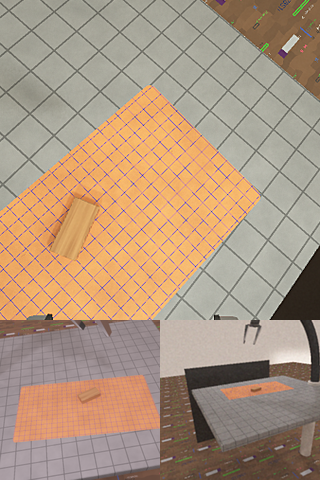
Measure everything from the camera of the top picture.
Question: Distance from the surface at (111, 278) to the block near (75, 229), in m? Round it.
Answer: Roughly 0.08 m.

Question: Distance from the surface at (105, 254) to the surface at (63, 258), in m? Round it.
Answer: Roughly 0.05 m.

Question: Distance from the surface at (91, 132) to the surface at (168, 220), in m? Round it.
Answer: Roughly 0.16 m.

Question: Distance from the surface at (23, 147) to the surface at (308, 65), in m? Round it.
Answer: Roughly 1.20 m.

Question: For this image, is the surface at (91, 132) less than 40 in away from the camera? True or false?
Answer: true

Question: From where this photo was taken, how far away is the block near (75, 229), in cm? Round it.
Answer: I'd say 40 cm.

